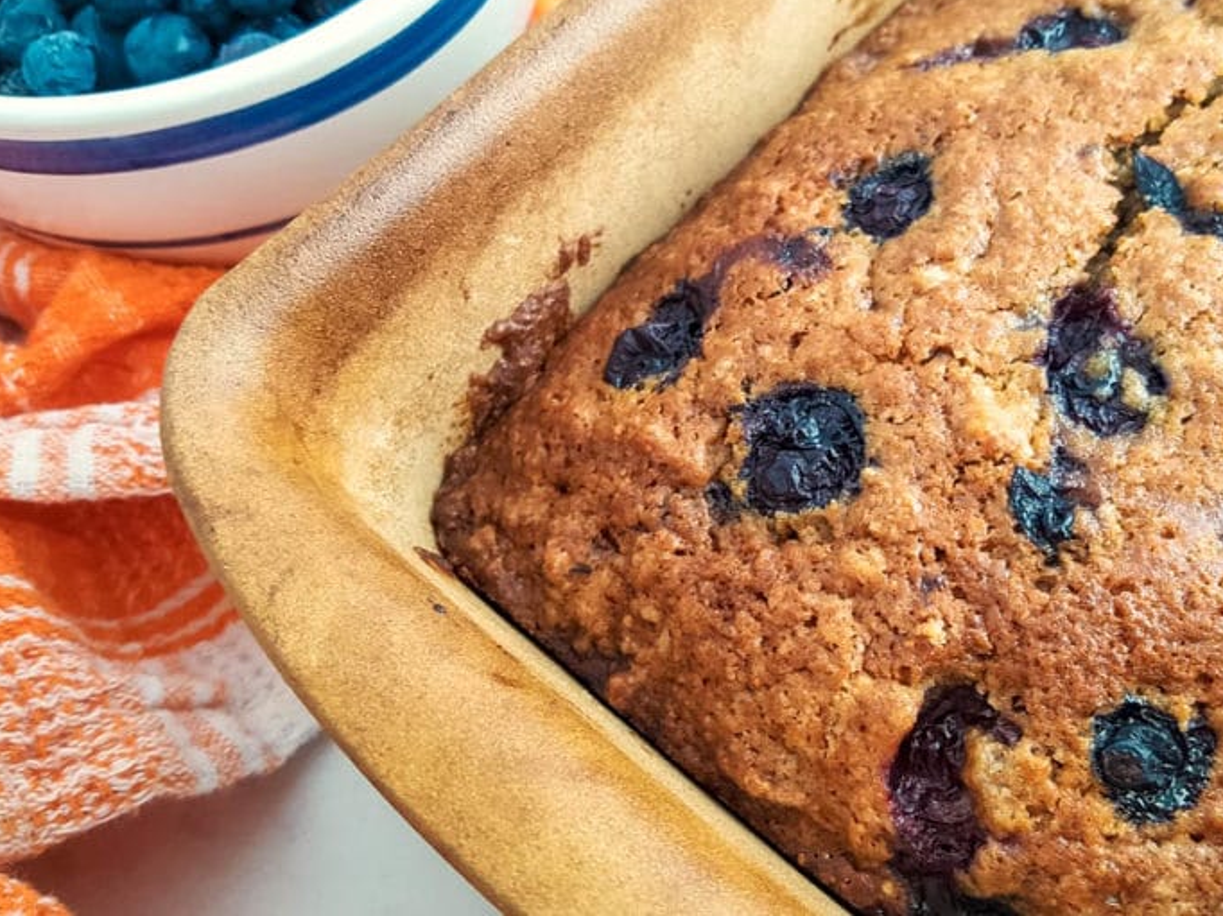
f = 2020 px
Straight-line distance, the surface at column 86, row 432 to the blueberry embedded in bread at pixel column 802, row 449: 7.8 cm.
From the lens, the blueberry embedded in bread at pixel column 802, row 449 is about 18.9 cm away.
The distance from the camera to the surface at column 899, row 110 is 21.0 cm.
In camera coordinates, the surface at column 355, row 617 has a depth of 16.9 cm.
